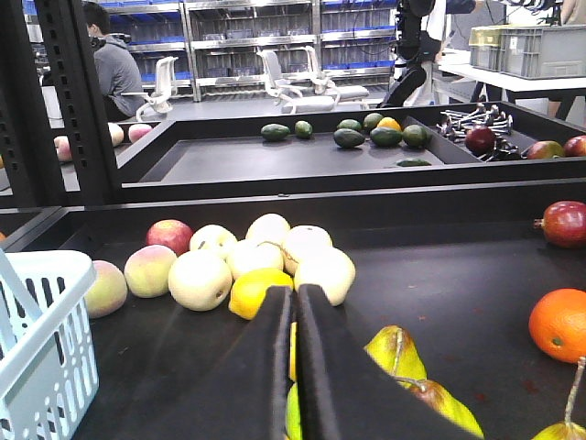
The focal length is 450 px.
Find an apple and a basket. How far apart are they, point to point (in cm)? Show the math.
Apple: at (200, 277), depth ≈ 60.4 cm
Basket: at (48, 362), depth ≈ 38.5 cm
Gap across the image ≈ 9.1 cm
Depth gap = 60.4 − 38.5 = 21.9 cm
Total distance = √(gap across the image² + depth gap²) = √(9.1² + 21.9²) = 23.7 cm
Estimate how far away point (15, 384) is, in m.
0.338
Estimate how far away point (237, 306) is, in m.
0.586
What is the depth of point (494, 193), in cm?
82.4
